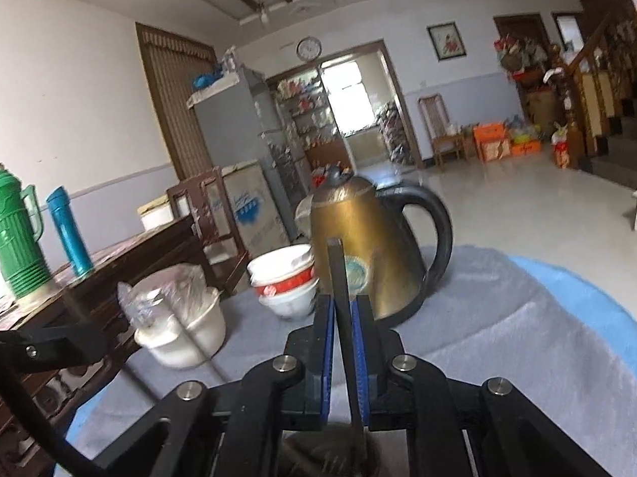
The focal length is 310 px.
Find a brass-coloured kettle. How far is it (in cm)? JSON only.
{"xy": [355, 212], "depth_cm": 40.1}
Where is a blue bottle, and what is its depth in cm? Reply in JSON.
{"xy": [81, 262], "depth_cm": 57.4}
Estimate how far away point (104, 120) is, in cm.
161.8
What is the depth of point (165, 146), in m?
2.277
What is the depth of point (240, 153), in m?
2.825
